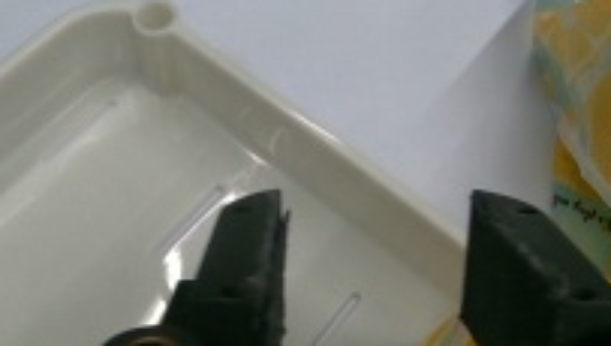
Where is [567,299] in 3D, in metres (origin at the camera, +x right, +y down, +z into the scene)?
(0.030, 0.014, 0.073)

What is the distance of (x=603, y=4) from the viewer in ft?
0.730

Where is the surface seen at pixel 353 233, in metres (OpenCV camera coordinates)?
(0.018, 0.022, 0.238)

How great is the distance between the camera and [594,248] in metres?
0.237

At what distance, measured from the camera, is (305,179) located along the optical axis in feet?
0.786

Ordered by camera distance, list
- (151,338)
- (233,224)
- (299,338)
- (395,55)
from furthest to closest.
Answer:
(395,55)
(299,338)
(233,224)
(151,338)

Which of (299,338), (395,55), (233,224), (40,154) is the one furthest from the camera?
(395,55)

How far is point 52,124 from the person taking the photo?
0.249 metres

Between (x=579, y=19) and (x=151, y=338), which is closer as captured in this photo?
(x=151, y=338)

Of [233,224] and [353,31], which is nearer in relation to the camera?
[233,224]

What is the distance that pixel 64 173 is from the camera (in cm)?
24.4

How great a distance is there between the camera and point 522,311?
0.269 feet

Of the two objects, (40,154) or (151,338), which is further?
(40,154)

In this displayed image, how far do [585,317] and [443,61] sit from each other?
0.721 ft

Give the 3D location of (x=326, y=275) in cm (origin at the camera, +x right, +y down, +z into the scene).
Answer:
(0.8, 3.7, 23.1)

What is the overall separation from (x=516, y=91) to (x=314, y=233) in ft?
0.359

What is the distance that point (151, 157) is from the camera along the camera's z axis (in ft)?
0.815

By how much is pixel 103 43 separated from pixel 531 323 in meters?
0.206

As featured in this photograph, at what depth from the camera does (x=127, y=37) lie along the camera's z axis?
243 millimetres

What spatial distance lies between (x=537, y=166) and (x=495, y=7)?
0.082m

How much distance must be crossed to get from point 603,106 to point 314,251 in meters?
0.110

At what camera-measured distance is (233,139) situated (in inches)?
9.97
